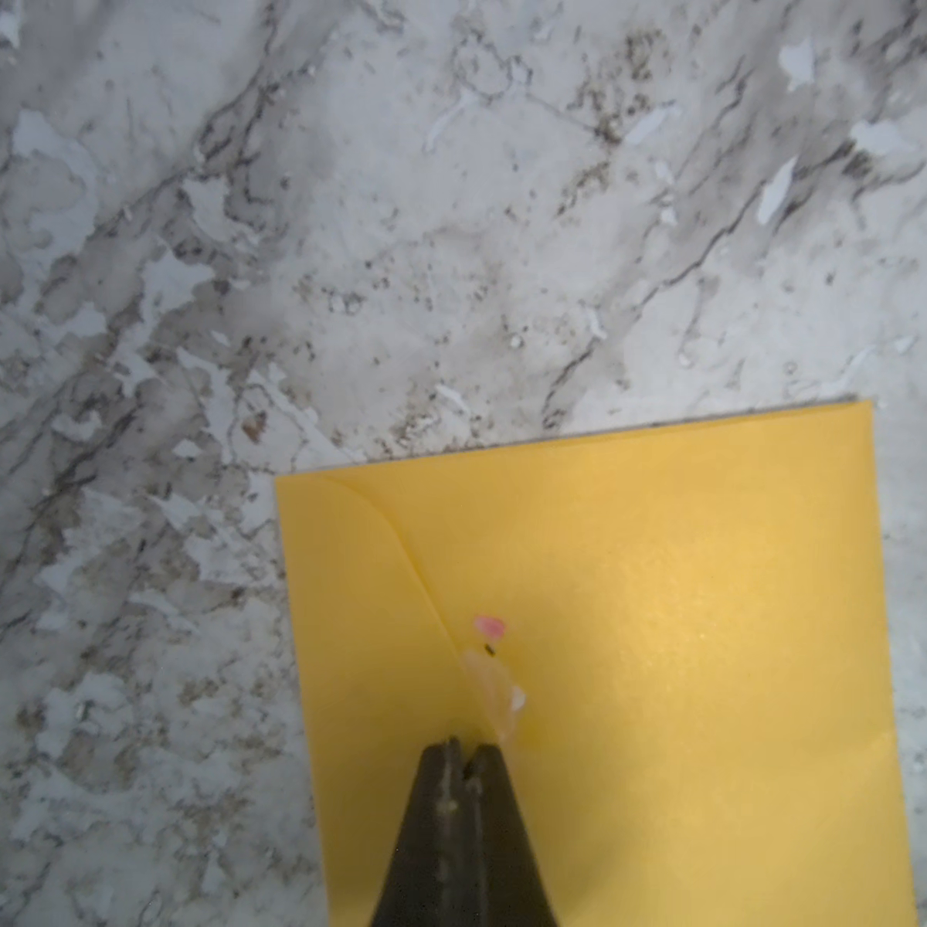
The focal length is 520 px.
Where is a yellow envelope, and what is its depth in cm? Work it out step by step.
Position in the image: (667, 602)
Opposite edges: (304, 716), (890, 663)
Size in pixels = √((890 − 304)² + (716 − 663)²) = 588 px
Physical size ≈ 10.8 cm
Depth = focal length × physical size / size in pixels = 520 × 10.8 / 588 = 9.6 cm
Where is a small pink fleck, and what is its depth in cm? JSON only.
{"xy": [489, 623], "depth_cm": 9.4}
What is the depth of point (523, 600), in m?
0.09
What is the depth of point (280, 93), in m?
0.09
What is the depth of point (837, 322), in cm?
9.4
